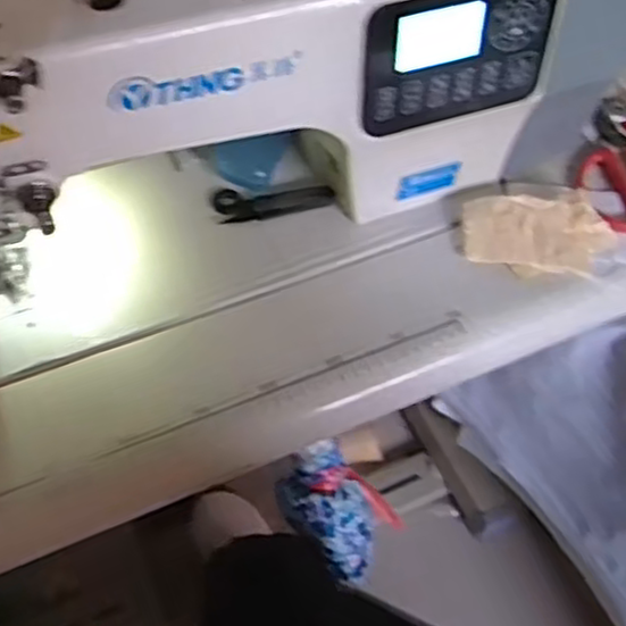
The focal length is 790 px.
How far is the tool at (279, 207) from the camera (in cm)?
67.9
